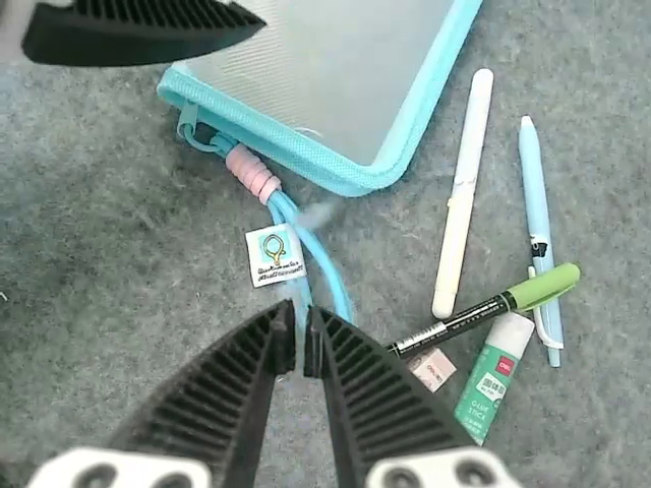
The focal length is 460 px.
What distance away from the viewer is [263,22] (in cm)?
15.3

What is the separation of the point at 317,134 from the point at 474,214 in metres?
0.10

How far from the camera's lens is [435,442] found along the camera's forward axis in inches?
3.28

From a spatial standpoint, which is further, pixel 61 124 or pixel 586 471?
pixel 586 471

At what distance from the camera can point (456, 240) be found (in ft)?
0.83

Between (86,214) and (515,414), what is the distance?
25.5 cm

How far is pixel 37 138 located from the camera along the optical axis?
228 millimetres

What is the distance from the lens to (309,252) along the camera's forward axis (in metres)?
0.25

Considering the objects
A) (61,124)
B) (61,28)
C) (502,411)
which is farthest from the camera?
(502,411)

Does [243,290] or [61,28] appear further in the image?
[243,290]

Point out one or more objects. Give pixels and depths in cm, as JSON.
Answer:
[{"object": "small white tag", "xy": [274, 256], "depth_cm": 24.3}, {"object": "blue pen", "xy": [537, 223], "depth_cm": 26.8}, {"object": "pink bead", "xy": [253, 174], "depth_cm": 23.8}, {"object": "green-capped black marker", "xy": [488, 305], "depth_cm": 25.3}, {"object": "small eraser", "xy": [433, 368], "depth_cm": 24.3}, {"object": "white pen", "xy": [464, 192], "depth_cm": 25.7}]

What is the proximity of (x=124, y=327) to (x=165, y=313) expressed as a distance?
0.067 ft

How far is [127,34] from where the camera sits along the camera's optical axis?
0.12 m

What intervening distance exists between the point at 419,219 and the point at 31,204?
0.20 m

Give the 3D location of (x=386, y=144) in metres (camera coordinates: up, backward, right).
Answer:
(0.054, -0.250, 0.028)

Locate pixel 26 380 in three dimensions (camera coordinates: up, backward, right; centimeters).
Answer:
(-6.7, -22.3, -15.0)

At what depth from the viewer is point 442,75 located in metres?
0.25

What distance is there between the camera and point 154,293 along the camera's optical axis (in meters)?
0.23
